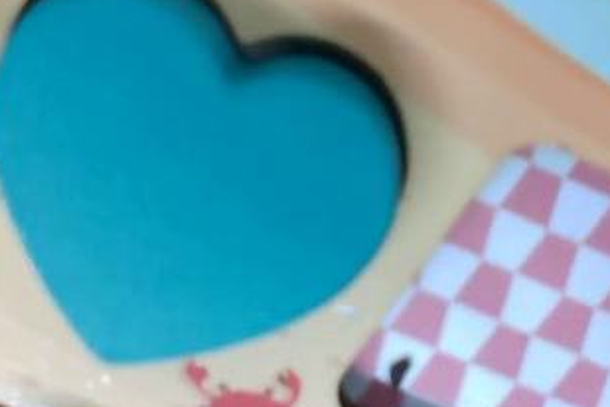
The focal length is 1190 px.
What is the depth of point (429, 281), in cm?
12.1
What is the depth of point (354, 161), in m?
0.106
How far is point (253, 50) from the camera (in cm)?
10.8
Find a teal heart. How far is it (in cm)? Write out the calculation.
Position in the image: (186, 184)
Opposite edges: (97, 353), (239, 46)
Apparent span = √((239 − 97)² + (353 − 46)²) = 338 px
Actual span ≈ 3.2 cm
Depth = focal length × actual span ÷ apparent span = 1190 × 3.2 ÷ 338 = 11.3 cm
